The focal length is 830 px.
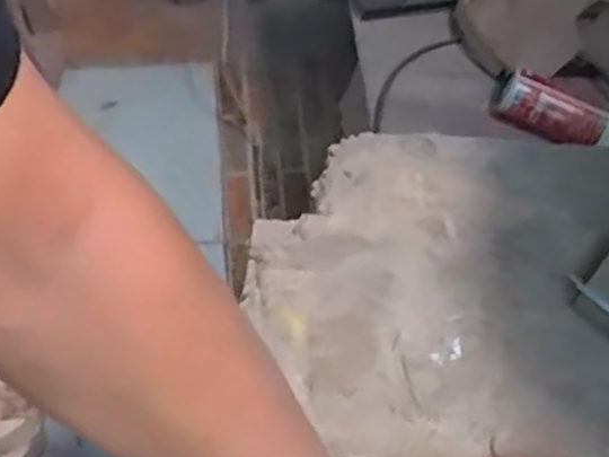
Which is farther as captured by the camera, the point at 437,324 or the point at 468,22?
the point at 468,22

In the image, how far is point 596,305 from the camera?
539 mm

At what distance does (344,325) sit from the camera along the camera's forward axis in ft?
1.817

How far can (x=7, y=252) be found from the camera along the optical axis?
25.0cm

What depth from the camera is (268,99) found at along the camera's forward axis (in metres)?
1.528

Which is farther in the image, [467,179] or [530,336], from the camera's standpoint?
[467,179]

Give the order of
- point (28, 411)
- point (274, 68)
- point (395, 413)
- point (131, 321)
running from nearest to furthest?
point (131, 321)
point (395, 413)
point (28, 411)
point (274, 68)

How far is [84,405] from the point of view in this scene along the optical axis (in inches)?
11.48

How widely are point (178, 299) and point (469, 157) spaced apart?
384 mm

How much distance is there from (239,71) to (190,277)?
1288 mm

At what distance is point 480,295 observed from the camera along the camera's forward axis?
0.560 meters

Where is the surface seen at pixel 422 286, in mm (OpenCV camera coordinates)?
(80, 39, 566)

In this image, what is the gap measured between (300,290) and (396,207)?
0.307ft

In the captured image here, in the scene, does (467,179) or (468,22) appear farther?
(468,22)

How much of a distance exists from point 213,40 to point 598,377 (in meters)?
1.235

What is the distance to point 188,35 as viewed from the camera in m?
1.648

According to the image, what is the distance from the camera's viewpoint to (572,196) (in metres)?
0.584

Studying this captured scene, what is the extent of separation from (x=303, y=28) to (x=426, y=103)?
495 mm

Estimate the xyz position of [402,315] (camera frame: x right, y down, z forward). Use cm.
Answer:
(6.5, 5.8, 55.7)

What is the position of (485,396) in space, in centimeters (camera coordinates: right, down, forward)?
(11.7, 10.8, 53.3)

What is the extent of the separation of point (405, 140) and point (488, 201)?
3.35 inches

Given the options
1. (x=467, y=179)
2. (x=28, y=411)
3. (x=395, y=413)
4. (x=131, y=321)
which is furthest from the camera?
(x=28, y=411)

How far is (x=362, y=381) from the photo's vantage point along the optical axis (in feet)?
1.766
